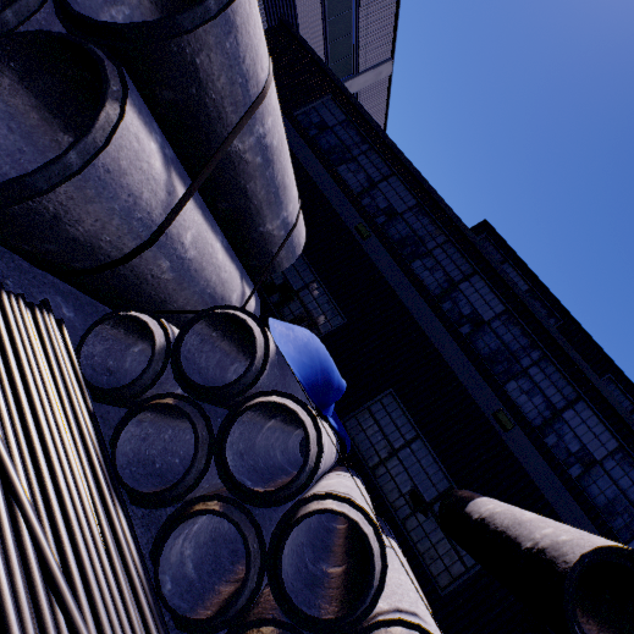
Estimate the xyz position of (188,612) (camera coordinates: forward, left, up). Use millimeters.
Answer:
(3469, 1069, -2476)

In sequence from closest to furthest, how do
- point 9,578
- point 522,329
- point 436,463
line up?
point 9,578, point 436,463, point 522,329

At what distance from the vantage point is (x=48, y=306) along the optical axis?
161 inches

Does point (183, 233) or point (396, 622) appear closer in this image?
point (396, 622)

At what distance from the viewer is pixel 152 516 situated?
13.3ft

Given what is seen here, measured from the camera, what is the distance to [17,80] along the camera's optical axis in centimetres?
409

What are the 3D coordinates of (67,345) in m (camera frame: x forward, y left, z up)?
(4.00, 2.46, -0.27)

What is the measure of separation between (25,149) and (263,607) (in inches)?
217

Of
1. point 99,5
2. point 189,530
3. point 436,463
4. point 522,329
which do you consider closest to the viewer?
point 189,530

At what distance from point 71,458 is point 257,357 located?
5.60ft

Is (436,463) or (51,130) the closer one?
(51,130)

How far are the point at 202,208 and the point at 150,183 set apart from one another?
1324mm

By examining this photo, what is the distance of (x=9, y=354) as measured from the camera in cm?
309

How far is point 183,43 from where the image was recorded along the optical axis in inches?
149

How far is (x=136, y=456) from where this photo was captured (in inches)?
166

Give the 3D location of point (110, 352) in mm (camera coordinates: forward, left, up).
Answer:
(4691, 2397, -398)

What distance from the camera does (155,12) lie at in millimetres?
5091

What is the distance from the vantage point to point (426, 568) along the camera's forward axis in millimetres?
8353

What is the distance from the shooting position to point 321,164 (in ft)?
38.3

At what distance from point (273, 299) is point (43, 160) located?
635 centimetres

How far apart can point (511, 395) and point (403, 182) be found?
657 centimetres

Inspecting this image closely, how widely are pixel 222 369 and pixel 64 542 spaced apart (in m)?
2.92

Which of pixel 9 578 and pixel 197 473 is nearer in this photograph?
pixel 9 578
